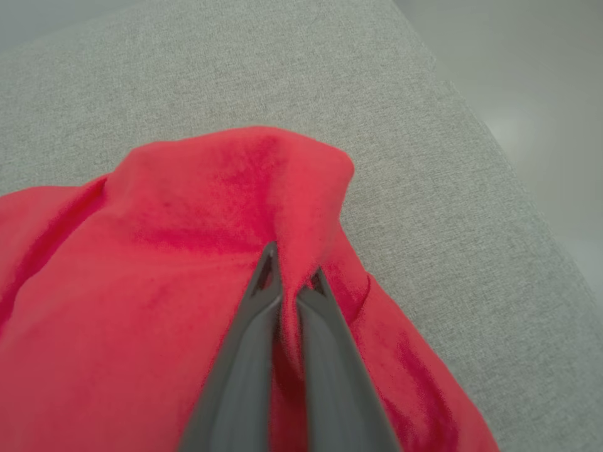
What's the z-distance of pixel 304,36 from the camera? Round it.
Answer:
About 20 cm
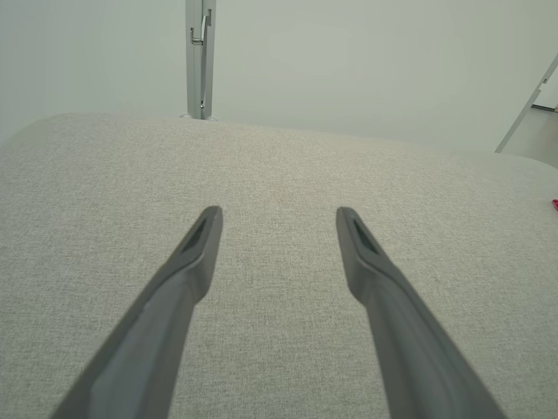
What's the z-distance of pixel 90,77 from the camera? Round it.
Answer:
About 65 cm
